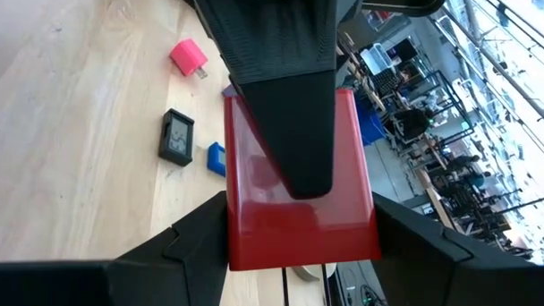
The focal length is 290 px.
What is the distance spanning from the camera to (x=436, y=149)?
530.8cm

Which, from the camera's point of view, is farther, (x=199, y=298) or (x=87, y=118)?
(x=87, y=118)

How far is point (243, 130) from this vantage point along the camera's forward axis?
92 mm

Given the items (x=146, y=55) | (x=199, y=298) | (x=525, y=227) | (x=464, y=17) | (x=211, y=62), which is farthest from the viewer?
(x=464, y=17)

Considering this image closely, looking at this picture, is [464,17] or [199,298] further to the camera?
[464,17]

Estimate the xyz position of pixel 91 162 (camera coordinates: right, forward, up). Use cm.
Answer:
(-15.5, 24.5, -0.8)

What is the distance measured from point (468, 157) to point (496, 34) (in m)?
1.973

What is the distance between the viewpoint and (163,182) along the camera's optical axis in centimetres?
29.4

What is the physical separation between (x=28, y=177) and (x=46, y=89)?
85 mm

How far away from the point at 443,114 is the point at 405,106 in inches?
26.42

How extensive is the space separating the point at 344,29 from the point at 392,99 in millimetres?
3498

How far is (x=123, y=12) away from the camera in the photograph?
1.196 ft

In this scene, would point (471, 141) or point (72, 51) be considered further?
point (471, 141)

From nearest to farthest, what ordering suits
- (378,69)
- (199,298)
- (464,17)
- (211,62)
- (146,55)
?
(199,298)
(146,55)
(211,62)
(378,69)
(464,17)

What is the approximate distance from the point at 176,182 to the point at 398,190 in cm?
498.7

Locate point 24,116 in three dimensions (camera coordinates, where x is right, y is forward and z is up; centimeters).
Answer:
(-19.2, 22.0, 2.8)

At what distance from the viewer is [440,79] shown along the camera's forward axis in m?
5.217

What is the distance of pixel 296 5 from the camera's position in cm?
8.2

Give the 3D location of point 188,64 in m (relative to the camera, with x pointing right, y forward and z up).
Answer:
(-0.116, 0.397, 0.122)

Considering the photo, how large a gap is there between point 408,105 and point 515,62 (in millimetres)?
1676

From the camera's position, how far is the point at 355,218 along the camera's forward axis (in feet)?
0.282

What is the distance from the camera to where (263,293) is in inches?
12.99

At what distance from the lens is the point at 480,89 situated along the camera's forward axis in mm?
4903
